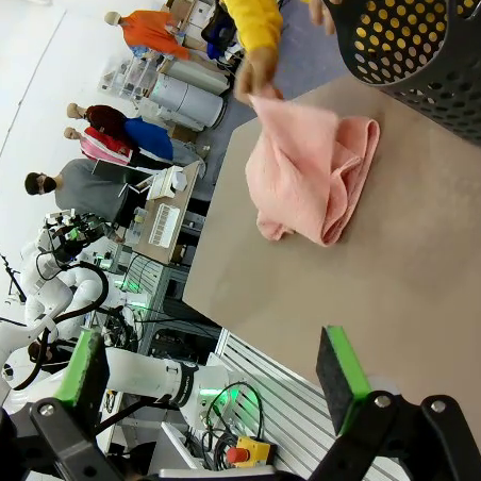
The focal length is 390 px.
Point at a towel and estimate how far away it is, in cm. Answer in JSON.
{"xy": [309, 173], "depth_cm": 63.5}
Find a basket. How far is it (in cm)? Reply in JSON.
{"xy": [452, 44], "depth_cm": 23.1}
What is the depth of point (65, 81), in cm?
377.3
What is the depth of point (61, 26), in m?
3.687
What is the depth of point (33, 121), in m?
3.692
